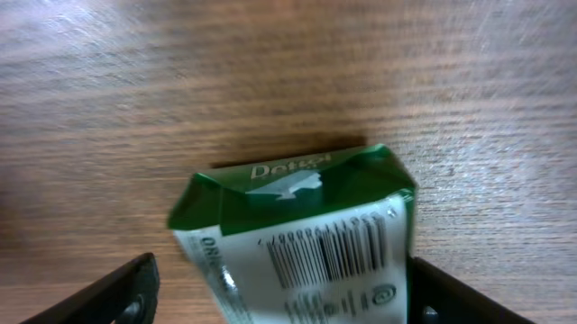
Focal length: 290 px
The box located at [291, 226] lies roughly four centimetres from the fingertips.
